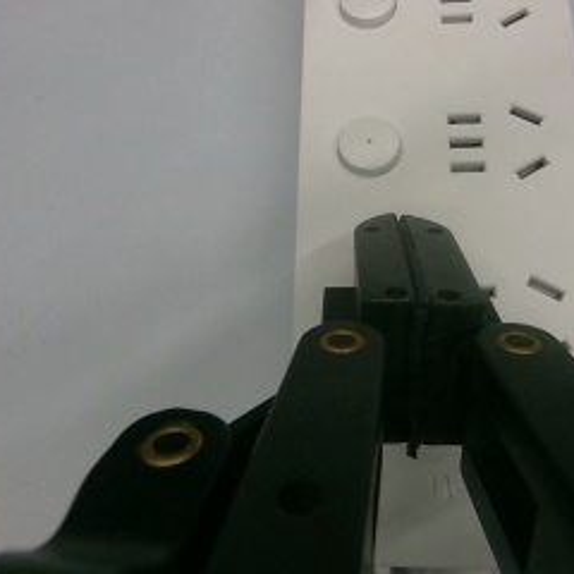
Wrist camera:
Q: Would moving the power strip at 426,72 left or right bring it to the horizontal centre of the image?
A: left
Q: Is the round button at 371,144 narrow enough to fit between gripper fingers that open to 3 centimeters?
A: yep
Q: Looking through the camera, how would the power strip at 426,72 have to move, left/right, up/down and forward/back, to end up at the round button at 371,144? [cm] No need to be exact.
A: left: 1 centimeter; down: 2 centimeters; back: 1 centimeter
